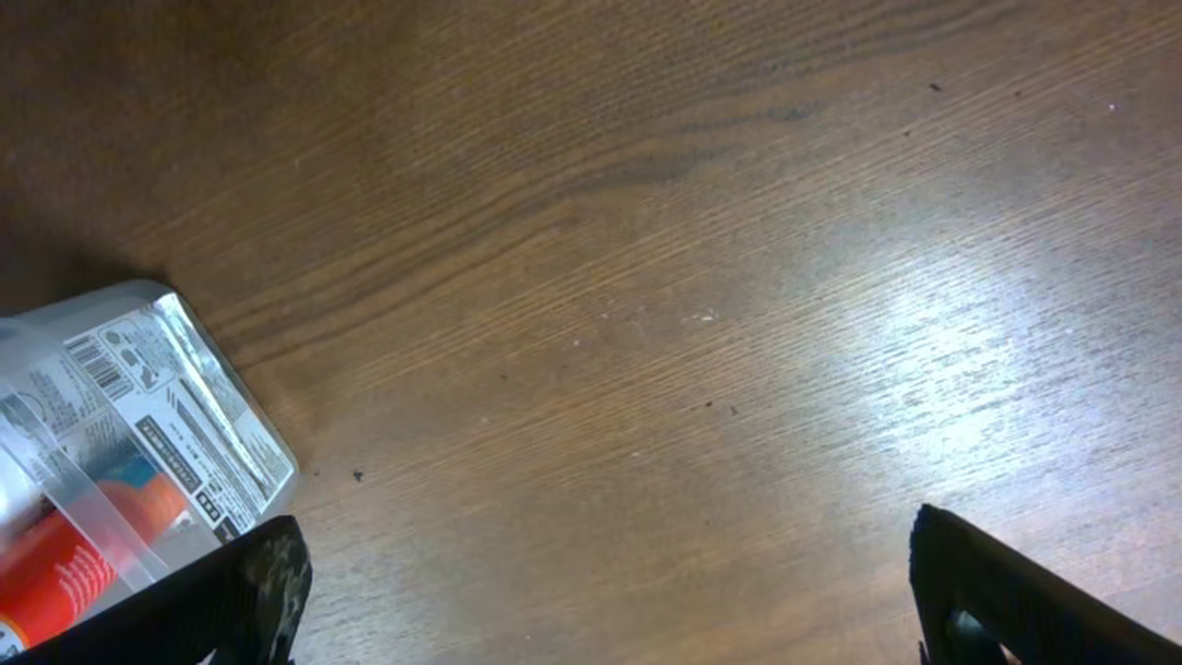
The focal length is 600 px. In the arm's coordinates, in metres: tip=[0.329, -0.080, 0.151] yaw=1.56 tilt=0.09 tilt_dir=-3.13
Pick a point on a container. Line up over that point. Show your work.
Container: at (144, 455)
Going straight down, the gripper lands at: (588, 283)
Offset right in the image ~ -0.146 m
Offset up in the image ~ -0.041 m
Image right, in the arm's axes = (cos(yaw), sin(yaw)) = (cos(1.56), sin(1.56)) = (0.011, 1.000)
Image up, in the arm's axes = (-sin(yaw), cos(yaw)) = (-1.000, 0.011)
Move = offset right * image right + offset up * image up = -0.146 * (0.011, 1.000) + (-0.041) * (-1.000, 0.011) = (0.039, -0.146) m
New position = tip + move = (0.329, -0.080) + (0.039, -0.146) = (0.368, -0.226) m
Length of the move = sqrt(0.039**2 + (-0.146)**2) = 0.151 m
Lined up before moving (within 0.02 m)? 0.151 >= 0.02, so no
